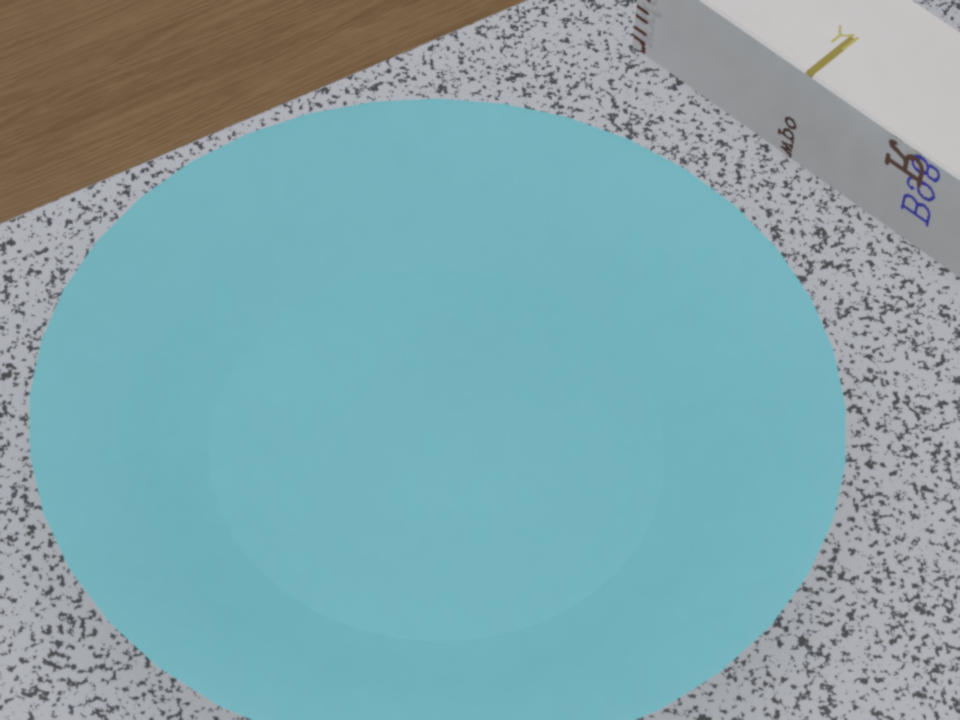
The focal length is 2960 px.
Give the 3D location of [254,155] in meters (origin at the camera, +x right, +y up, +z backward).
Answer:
(-0.060, 0.054, -0.783)

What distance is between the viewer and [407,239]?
0.786 metres

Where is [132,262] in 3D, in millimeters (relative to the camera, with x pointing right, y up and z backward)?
(-89, 25, -762)

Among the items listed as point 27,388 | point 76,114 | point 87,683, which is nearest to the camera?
point 87,683

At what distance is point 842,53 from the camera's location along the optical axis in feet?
2.604

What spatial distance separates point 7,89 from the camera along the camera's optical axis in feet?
5.831

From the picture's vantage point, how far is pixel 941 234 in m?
0.788

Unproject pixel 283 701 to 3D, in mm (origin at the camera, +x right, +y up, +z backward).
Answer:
(-45, -79, -684)

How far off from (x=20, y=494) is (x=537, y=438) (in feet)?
0.429

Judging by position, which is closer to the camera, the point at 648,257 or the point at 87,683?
the point at 87,683

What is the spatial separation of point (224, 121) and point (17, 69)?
13.2 cm

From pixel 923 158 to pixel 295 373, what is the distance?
17.3 centimetres

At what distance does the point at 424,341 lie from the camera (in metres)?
0.770

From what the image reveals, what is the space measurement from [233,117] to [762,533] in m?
1.087

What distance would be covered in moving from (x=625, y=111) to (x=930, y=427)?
13.1 centimetres

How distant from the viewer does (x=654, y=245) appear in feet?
2.553

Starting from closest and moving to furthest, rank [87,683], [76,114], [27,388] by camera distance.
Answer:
[87,683] → [27,388] → [76,114]

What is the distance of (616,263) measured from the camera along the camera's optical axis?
78.0 centimetres

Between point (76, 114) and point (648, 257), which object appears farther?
point (76, 114)

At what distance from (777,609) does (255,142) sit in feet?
0.634

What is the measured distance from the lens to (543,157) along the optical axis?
79.0 centimetres

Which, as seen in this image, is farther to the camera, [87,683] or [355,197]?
[355,197]

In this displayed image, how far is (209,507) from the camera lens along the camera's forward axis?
2.411 feet
